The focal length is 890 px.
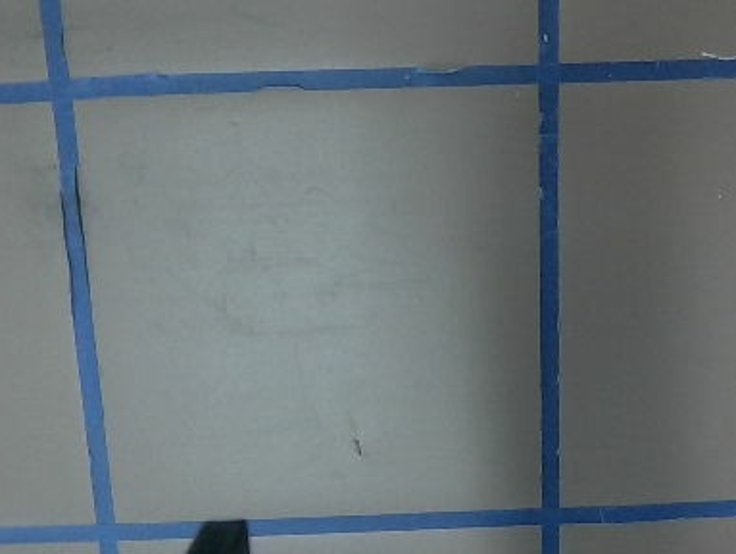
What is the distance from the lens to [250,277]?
0.47 meters

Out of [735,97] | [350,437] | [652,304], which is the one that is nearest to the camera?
[735,97]

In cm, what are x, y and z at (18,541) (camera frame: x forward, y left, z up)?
(51.2, 18.8, -14.2)

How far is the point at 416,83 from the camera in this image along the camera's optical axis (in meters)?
0.43

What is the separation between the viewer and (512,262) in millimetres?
454

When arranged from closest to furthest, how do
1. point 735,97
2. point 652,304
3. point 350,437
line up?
point 735,97 → point 652,304 → point 350,437

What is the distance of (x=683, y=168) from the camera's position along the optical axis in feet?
1.43

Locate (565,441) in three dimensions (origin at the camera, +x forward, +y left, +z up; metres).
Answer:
(0.476, -0.106, -0.088)

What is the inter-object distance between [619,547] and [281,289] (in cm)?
23.3

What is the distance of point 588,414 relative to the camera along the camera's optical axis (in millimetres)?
472

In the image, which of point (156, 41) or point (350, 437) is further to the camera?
point (350, 437)

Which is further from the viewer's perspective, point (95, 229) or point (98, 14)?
point (95, 229)

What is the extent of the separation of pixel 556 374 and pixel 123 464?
9.26 inches

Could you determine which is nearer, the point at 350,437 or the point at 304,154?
the point at 304,154

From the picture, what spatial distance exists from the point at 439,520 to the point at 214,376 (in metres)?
0.14

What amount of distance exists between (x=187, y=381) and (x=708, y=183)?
0.947 feet

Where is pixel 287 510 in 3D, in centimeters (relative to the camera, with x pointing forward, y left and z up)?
(49.7, 4.3, -12.6)

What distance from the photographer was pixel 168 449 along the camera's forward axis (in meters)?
0.49

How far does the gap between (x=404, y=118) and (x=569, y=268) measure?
0.376ft

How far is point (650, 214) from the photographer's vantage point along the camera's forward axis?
442 mm

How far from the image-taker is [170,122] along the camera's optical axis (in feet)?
1.47

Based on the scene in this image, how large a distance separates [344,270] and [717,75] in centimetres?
21.2

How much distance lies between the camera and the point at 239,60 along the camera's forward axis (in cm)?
43.7
